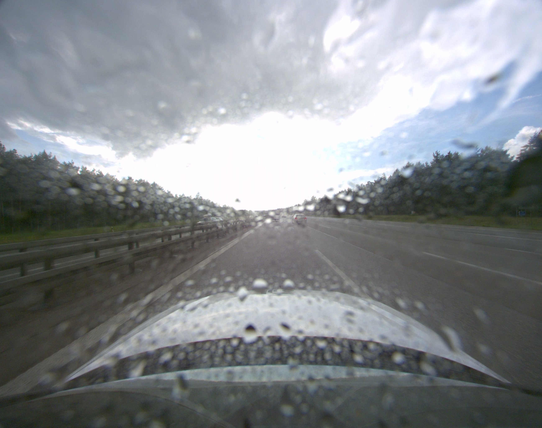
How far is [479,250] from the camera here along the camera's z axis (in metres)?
7.66

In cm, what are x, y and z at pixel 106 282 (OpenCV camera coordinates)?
(-397, 163, 479)

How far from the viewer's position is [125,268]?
19.7ft

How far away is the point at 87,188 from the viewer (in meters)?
46.6

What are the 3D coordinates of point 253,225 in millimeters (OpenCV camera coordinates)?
(-3017, 1743, 28218)

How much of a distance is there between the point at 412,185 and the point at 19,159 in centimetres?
7898

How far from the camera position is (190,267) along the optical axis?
5.81 meters

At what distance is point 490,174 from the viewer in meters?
36.0

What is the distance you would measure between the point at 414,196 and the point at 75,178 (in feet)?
250

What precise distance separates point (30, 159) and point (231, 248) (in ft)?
186

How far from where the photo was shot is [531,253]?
23.4ft

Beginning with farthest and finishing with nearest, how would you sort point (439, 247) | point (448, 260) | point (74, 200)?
point (74, 200) > point (439, 247) > point (448, 260)

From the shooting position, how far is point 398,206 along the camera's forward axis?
55028 millimetres

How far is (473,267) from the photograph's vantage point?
5409mm

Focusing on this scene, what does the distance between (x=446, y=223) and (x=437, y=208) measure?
9.07 metres

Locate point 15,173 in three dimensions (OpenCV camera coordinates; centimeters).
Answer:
(-4510, -682, 3526)

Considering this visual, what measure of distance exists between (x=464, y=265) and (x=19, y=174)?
60926mm

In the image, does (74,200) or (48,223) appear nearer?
(74,200)

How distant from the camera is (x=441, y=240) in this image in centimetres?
1071

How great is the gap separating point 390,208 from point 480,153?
22419 mm

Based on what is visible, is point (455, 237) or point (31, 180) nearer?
point (455, 237)

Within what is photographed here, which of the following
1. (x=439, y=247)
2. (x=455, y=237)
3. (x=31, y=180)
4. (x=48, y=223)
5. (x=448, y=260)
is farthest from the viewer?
(x=48, y=223)
